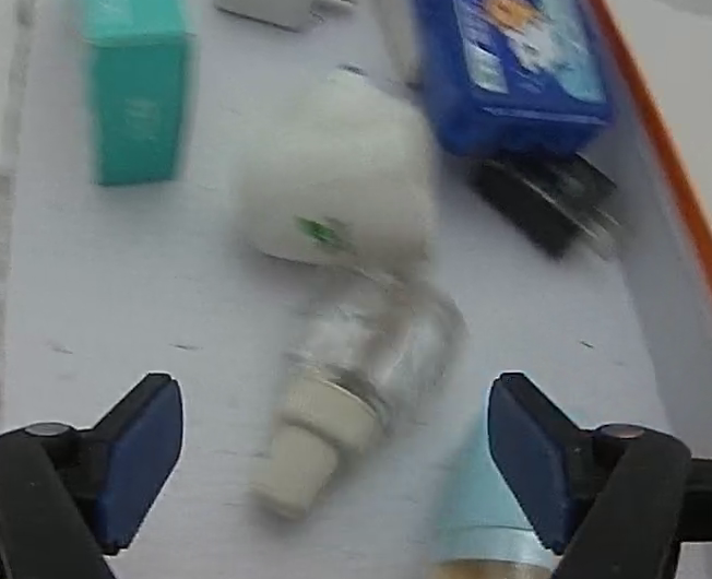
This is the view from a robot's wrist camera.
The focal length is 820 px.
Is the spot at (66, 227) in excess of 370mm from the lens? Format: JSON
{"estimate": false}
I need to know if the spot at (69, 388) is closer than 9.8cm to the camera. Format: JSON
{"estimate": false}
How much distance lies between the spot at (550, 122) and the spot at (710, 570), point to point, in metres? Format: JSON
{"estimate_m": 0.162}
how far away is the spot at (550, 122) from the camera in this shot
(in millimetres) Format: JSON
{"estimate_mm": 263}
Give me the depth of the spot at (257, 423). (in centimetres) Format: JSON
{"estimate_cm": 24.0}
